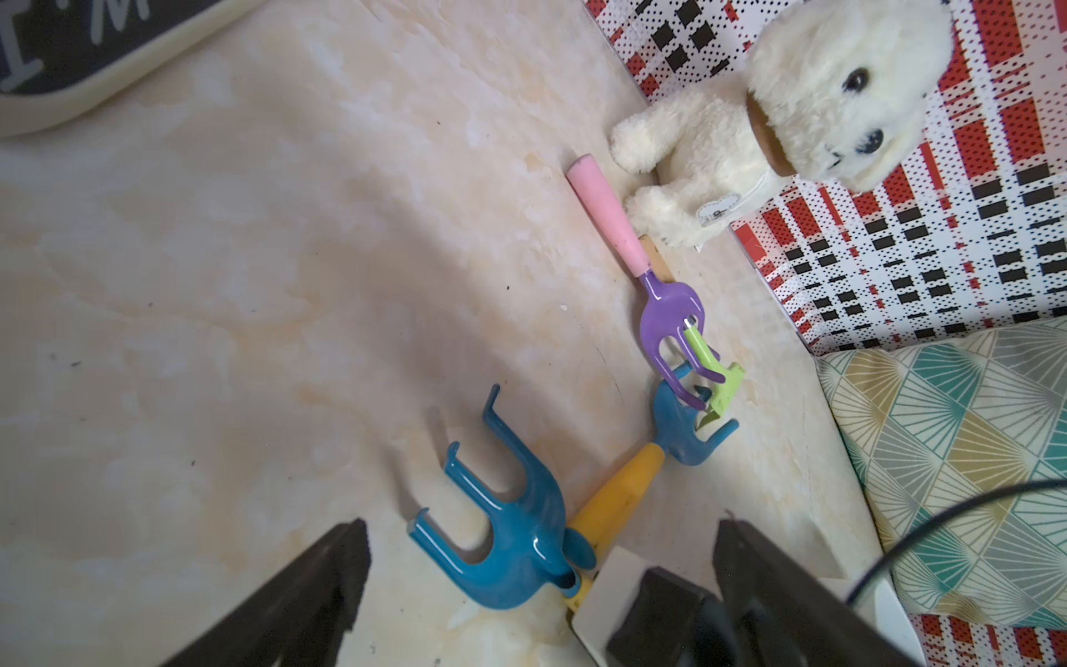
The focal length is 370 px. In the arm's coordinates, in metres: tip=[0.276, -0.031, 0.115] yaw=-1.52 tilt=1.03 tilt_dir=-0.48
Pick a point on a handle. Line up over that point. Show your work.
Handle: pixel (587, 179)
Going straight down, the gripper lands at: (391, 515)
Offset right in the image ≈ 0.117 m
Offset up in the image ≈ 0.225 m
Image right, in the arm's axes = (cos(yaw), sin(yaw)) = (cos(-1.52), sin(-1.52)) = (0.051, -0.999)
Image up, in the arm's axes = (-sin(yaw), cos(yaw)) = (0.999, 0.051)
Move = offset right × image right + offset up × image up = 0.117 × (0.051, -0.999) + 0.225 × (0.999, 0.051) = (0.231, -0.105) m
Goal = tip + move = (0.276, -0.031) + (0.231, -0.105) = (0.507, -0.136) m
Length of the move = √(0.231² + (-0.105)²) = 0.254 m
Lined up to begin with (within 0.02 m)? 0.254 ≥ 0.02, so no
